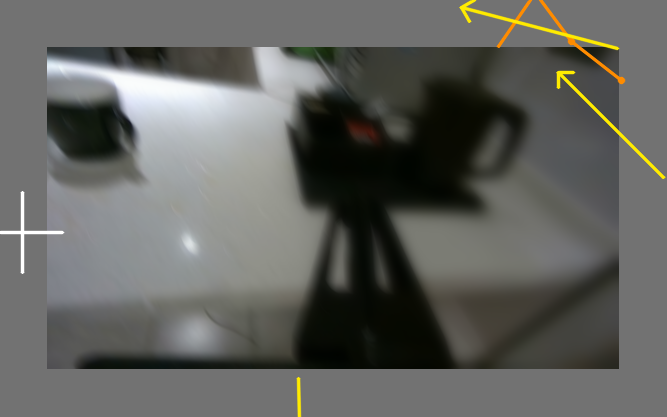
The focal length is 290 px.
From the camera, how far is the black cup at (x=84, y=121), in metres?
Approximately 0.349 m
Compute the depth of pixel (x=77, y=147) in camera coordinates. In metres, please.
Approximately 0.367 m
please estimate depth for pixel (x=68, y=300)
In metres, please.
Approximately 0.259 m
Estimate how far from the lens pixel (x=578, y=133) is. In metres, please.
Approximately 0.580 m
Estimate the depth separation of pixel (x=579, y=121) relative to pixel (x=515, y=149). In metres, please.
Approximately 0.101 m
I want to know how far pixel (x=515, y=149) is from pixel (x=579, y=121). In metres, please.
Approximately 0.234 m
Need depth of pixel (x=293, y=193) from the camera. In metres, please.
Approximately 0.454 m
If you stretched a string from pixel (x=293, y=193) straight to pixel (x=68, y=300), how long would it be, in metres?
Approximately 0.286 m
